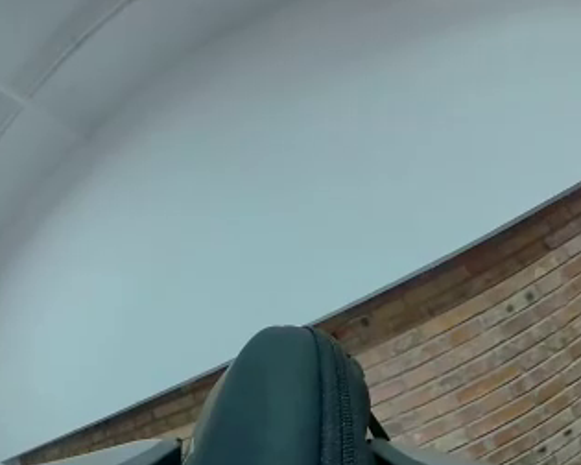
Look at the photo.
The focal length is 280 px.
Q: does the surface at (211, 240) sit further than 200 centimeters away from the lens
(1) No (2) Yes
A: 1
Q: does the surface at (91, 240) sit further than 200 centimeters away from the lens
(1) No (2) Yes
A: 1
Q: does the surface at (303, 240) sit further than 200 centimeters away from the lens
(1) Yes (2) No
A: 2
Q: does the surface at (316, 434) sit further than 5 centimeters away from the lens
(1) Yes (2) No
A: 1
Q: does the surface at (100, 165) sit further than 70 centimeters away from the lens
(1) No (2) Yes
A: 2
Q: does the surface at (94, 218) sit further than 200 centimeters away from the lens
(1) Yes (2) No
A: 2
